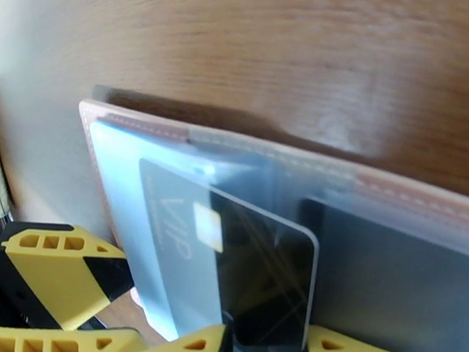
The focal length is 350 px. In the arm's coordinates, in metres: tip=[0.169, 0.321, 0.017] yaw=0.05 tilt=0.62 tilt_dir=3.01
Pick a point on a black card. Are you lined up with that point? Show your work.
Black card: at (269, 270)
Going straight down, the gripper lands at: (282, 329)
Gap right in the image ≈ 0.000 m
Gap up in the image ≈ 0.027 m
Image right, in the arm's axes = (cos(yaw), sin(yaw)) = (cos(0.05), sin(0.05)) = (0.999, 0.050)
Image up, in the arm's axes = (-sin(yaw), cos(yaw)) = (-0.050, 0.999)
Move = gap right × image right + gap up × image up = 0.000 × (0.999, 0.050) + 0.027 × (-0.050, 0.999) = (-0.001, 0.027) m
New position = tip + move = (0.169, 0.321) + (-0.001, 0.027) = (0.168, 0.348) m
Length of the move = √((-0.001)² + 0.027²) = 0.027 m
Lined up (within 0.02 m)? 0.027 ≥ 0.02, so no
